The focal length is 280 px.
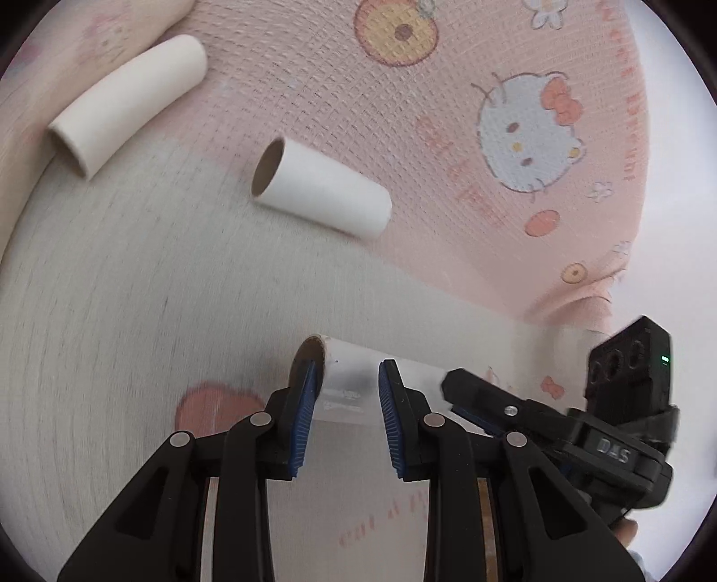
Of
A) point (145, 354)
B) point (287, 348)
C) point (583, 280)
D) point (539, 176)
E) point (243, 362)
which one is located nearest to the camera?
point (145, 354)

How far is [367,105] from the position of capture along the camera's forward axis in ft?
0.577

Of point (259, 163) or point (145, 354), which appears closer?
point (145, 354)

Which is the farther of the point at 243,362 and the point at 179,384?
the point at 243,362

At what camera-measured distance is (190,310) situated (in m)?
0.122

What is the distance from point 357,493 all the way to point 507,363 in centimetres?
42.3

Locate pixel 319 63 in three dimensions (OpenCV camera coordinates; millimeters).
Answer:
(-24, -164, 140)

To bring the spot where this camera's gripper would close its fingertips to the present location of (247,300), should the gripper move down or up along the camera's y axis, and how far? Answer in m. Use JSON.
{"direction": "up", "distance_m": 0.033}

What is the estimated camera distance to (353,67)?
0.485 feet

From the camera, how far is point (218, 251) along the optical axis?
0.139 metres

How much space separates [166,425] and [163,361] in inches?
1.23

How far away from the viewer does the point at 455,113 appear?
195mm

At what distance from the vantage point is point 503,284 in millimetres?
438

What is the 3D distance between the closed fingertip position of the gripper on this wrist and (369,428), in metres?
0.089

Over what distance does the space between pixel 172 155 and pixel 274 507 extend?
0.217 meters

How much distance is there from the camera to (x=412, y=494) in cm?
20.5

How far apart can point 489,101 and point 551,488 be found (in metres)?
0.282

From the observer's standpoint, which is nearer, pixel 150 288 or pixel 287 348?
pixel 150 288

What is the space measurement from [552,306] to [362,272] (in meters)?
0.490

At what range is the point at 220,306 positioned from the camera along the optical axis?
5.30 inches

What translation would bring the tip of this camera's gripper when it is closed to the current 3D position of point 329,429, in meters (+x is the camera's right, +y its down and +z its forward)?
(-0.016, 0.052, 0.035)

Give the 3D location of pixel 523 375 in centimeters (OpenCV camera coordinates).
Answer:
(36.4, 16.9, 49.2)

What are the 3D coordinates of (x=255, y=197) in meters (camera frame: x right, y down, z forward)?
(-0.059, -0.060, 0.150)

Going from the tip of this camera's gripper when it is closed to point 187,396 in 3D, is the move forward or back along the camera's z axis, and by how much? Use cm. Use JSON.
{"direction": "back", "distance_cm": 2.1}

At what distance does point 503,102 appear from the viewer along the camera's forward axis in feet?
0.607

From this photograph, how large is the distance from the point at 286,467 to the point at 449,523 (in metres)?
0.045

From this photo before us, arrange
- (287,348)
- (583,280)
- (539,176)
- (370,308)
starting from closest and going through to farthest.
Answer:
(287,348), (370,308), (539,176), (583,280)
